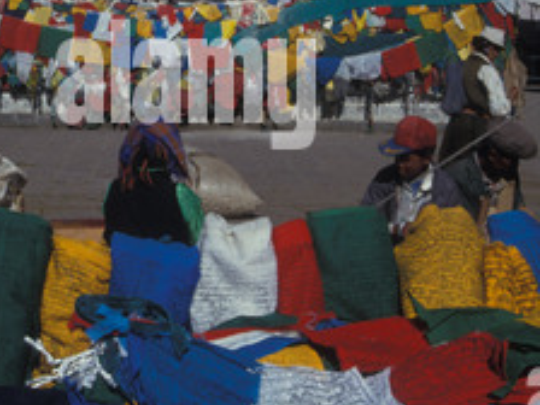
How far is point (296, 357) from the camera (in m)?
3.70
